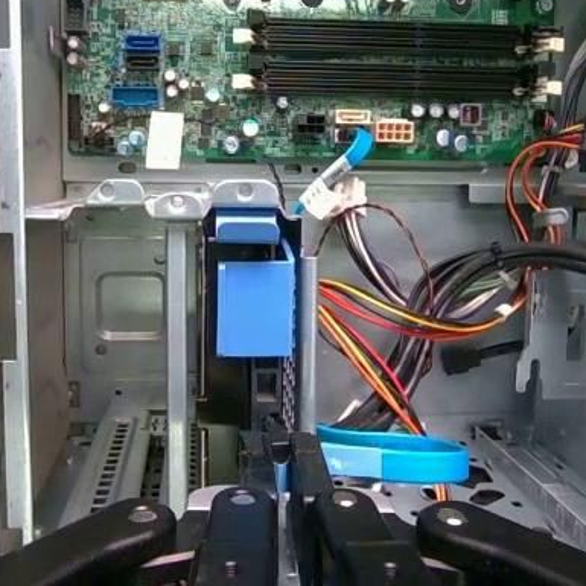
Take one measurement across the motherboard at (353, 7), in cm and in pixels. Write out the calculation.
True size ≈ 24.3 cm
Endpoints: (64, 6), (553, 9)
Apparent size = √((553 - 64)² + (9 - 6)²) = 489 px
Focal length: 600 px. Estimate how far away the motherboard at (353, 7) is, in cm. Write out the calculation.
Depth = focal length × true size / apparent size = 600 × 24.3 / 489 = 29.8 cm
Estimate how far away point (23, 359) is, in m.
0.152
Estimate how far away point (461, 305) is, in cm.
30.6
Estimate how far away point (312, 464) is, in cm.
13.3
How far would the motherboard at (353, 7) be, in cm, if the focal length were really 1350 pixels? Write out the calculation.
Depth = focal length × true size / apparent size = 1350 × 24.3 / 489 = 67.1 cm
